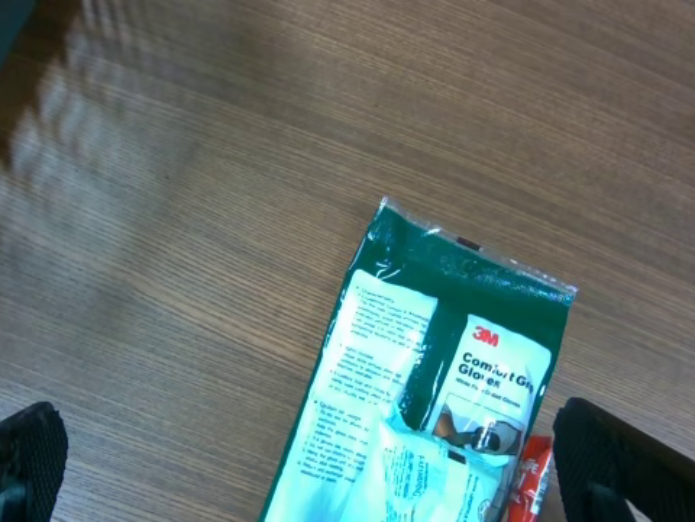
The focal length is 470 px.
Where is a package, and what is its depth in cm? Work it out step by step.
Position in the image: (436, 360)
Edge pixels: (318, 357), (529, 431)
Span in the image = √((529 - 318)² + (431 - 357)²) = 224 px
Physical span ≈ 12.8 cm
Distance = focal length · physical span / span in the image = 470 · 12.8 / 224 = 26.9 cm
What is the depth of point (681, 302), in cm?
30.2
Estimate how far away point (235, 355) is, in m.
0.272
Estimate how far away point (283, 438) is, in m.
0.267
